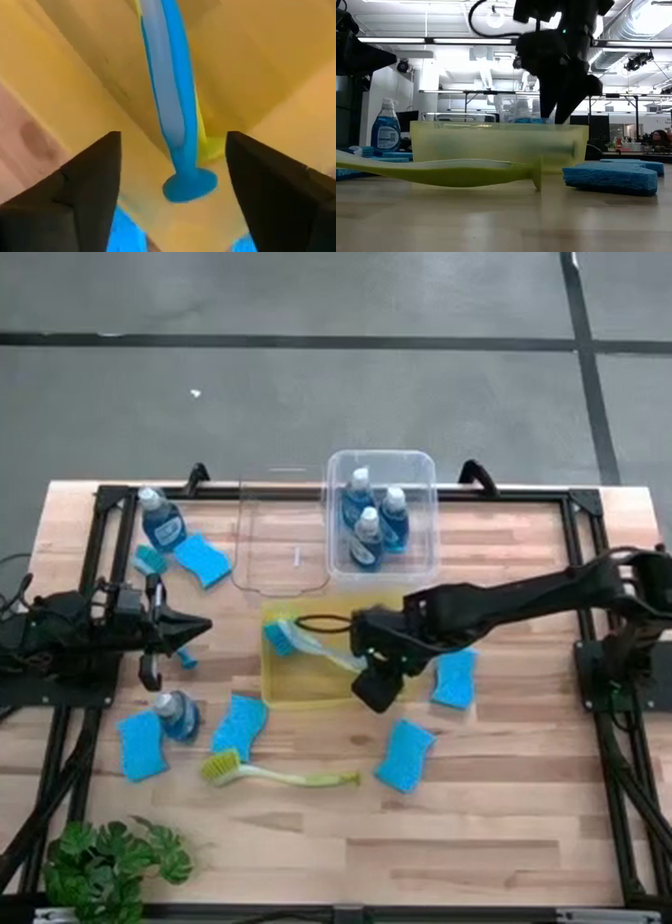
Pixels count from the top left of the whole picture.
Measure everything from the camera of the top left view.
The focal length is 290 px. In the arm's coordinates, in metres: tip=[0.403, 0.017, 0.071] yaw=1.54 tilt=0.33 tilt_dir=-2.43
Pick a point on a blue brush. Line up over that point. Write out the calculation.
Blue brush: at (167, 84)
Going straight down, the gripper lands at: (186, 125)
Offset right in the image ≈ -0.009 m
Offset up in the image ≈ 0.020 m
Image right, in the arm's axes = (cos(yaw), sin(yaw)) = (cos(1.54), sin(1.54)) = (0.031, 1.000)
Image up, in the arm's axes = (-sin(yaw), cos(yaw)) = (-1.000, 0.031)
Move = offset right × image right + offset up × image up = -0.009 × (0.031, 1.000) + 0.020 × (-1.000, 0.031) = (-0.020, -0.008) m
Goal = tip + move = (0.403, 0.017) + (-0.020, -0.008) = (0.383, 0.009) m
Length of the move = √((-0.020)² + (-0.008)²) = 0.022 m
Already lined up (within 0.02 m)? 0.022 ≥ 0.02, so no
